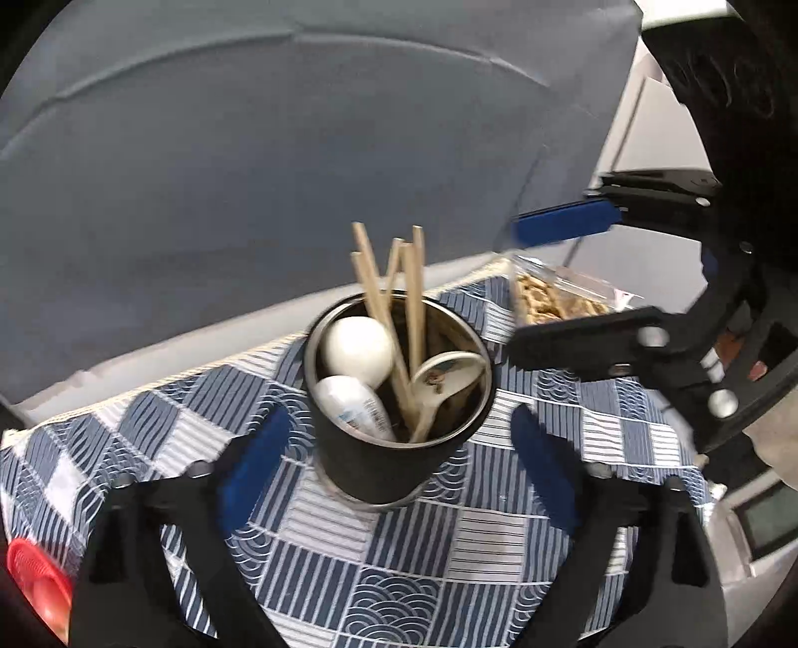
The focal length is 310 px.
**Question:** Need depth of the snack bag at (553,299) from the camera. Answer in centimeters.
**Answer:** 42.0

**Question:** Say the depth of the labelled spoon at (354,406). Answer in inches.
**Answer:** 6.2

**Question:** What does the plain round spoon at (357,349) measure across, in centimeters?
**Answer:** 4.0

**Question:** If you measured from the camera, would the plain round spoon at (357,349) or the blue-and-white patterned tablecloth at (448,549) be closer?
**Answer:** plain round spoon

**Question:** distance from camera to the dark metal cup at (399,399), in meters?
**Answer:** 0.184

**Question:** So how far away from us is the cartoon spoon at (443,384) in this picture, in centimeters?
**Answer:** 17.3

